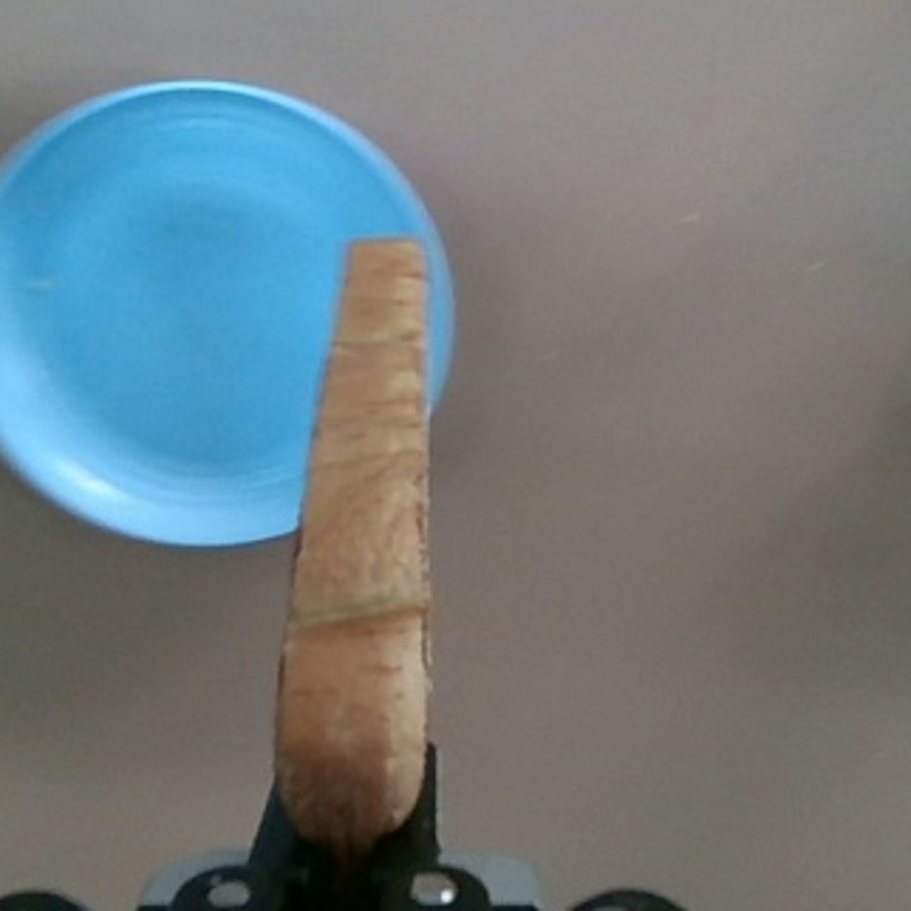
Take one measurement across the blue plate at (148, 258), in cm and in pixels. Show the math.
Actual size: about 20.0 cm
Edges: (12, 462), (371, 147)
Size in pixels = sqrt((371 - 12)^2 + (462 - 147)^2) = 478 px
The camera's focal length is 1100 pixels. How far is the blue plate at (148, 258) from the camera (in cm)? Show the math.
Depth = focal length * actual size / size in pixels = 1100 * 20.0 / 478 = 46.0 cm
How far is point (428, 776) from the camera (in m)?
0.154
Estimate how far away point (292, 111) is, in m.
0.435
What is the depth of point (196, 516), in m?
0.492
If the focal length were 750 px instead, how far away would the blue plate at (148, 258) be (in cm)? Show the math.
Depth = focal length * actual size / size in pixels = 750 * 20.0 / 478 = 31.4 cm
